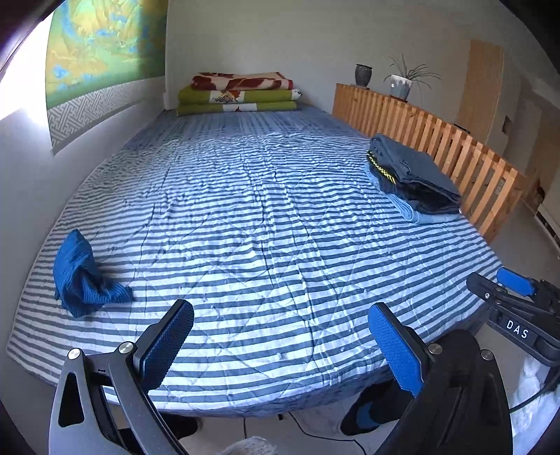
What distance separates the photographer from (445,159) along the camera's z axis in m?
0.67

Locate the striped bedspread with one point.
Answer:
[263,217]

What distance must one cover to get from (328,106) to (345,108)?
18.32 inches

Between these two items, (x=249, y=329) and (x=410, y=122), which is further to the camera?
(x=410, y=122)

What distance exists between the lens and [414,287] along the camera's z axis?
0.38m

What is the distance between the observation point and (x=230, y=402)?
0.22 meters

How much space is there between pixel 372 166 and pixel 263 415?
0.77 m

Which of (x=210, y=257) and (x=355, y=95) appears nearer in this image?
(x=210, y=257)

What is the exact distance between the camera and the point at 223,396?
8.96 inches

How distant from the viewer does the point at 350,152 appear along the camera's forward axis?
35.15 inches

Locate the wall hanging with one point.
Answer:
[105,53]

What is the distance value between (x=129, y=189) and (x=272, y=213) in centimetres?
50.2

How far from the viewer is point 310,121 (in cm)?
127.6

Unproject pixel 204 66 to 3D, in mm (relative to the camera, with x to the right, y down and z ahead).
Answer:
(-662, -1548, 1393)

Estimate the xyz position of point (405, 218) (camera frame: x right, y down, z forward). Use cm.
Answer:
(36.9, -5.7, 54.8)

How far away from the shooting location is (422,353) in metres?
0.07

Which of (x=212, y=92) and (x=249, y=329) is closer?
(x=249, y=329)

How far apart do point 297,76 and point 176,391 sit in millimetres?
2182

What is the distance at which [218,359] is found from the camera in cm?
26.9
